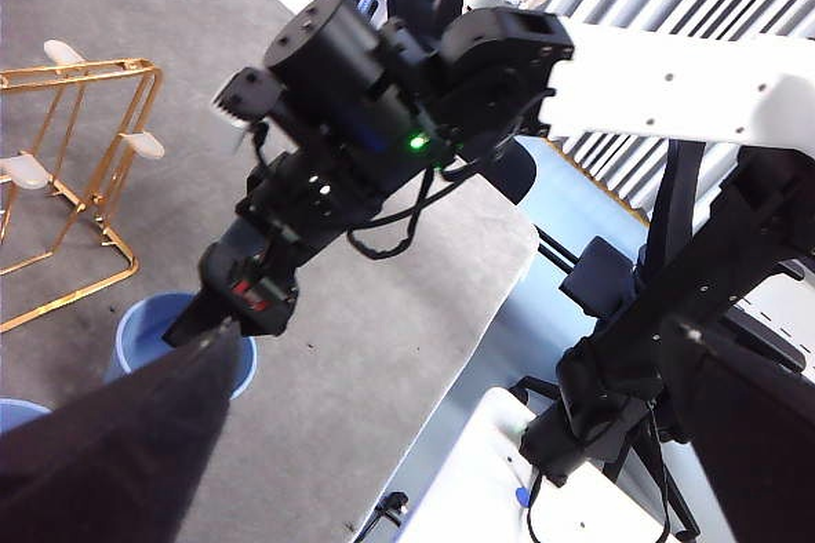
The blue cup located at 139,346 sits 35 cm from the gripper's fingertips.
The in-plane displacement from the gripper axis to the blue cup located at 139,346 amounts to 20 cm to the left and 15 cm down.
